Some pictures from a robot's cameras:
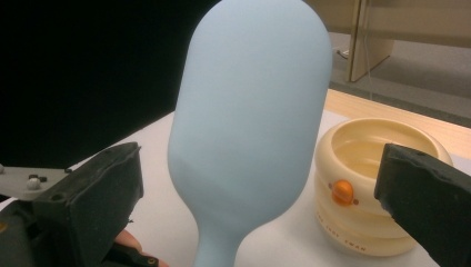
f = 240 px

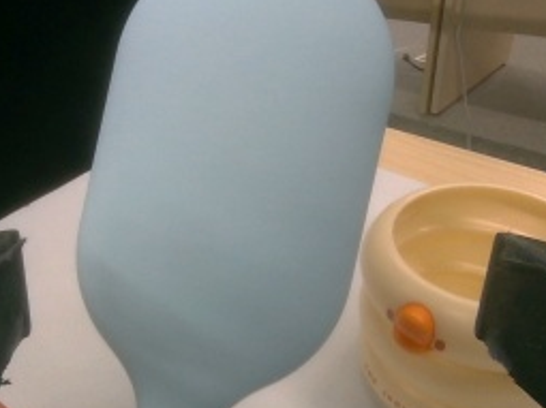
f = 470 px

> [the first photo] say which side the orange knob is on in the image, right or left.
right
